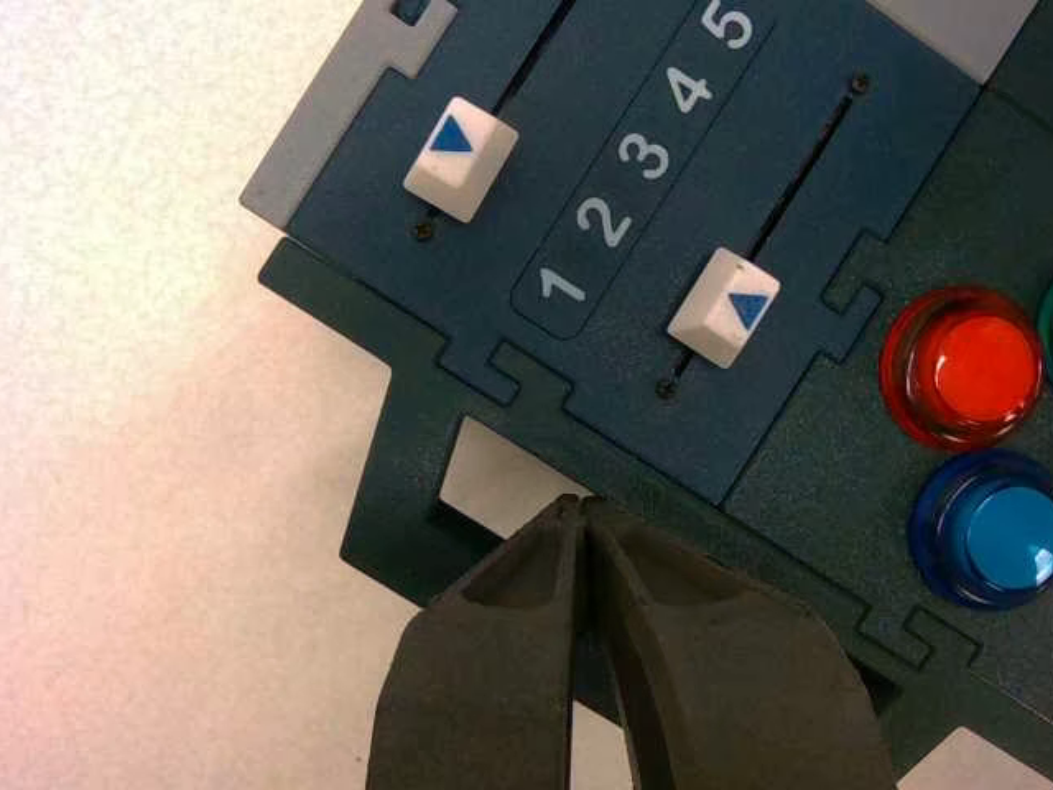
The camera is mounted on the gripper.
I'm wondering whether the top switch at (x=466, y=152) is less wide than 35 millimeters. yes
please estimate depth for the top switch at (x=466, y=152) about 12.5 centimeters
